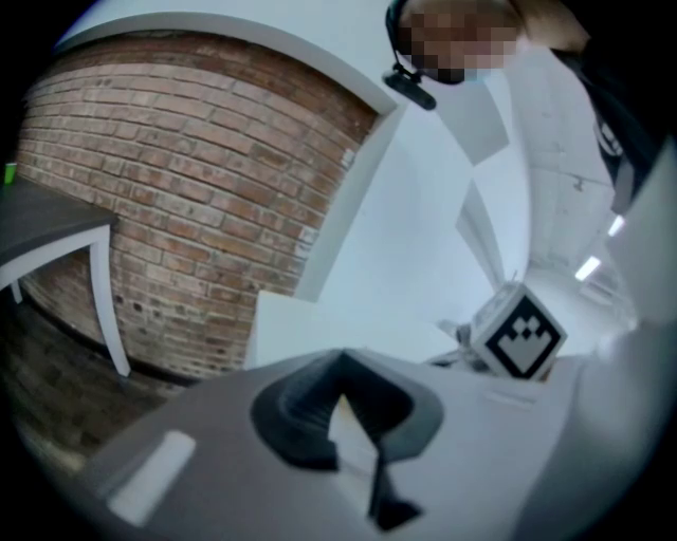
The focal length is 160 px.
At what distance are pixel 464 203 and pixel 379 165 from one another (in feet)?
2.641

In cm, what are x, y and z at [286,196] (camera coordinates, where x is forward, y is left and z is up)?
(45.8, 16.5, 23.3)

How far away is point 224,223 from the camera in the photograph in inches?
16.18

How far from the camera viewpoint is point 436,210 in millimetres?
473

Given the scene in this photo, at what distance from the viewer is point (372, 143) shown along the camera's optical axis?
0.416 metres

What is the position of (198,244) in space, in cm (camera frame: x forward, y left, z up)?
(39.4, 43.2, 8.0)

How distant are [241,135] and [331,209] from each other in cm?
36.4

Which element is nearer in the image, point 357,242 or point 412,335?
point 357,242

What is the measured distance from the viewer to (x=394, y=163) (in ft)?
1.180

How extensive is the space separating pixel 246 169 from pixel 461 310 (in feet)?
6.514

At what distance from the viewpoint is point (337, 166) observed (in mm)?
484

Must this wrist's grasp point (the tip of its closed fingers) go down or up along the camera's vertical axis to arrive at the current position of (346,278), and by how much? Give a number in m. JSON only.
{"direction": "up", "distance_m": 0.033}

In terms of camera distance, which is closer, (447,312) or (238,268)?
(238,268)

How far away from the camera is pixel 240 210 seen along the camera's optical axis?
41.9 cm

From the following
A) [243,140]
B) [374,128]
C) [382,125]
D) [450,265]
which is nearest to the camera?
[243,140]

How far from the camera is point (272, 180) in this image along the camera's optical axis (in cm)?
42.5

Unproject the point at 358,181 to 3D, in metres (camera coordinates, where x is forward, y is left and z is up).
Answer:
(0.416, -0.053, 0.254)

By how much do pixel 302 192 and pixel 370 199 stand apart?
233 millimetres

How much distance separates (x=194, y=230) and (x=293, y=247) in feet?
1.057

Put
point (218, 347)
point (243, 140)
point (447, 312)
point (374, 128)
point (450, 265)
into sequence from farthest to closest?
point (447, 312), point (450, 265), point (218, 347), point (374, 128), point (243, 140)

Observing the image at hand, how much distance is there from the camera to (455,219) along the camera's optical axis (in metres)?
0.531

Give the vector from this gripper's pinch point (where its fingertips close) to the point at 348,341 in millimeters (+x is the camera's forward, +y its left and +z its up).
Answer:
(193, -11, -89)

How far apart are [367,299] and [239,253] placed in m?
0.428

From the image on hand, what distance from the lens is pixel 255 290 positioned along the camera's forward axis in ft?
1.705

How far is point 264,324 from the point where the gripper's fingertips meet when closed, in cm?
18.2

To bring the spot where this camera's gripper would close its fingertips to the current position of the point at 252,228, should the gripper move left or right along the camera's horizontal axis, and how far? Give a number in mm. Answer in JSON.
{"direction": "left", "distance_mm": 277}

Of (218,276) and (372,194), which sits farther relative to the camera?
(218,276)
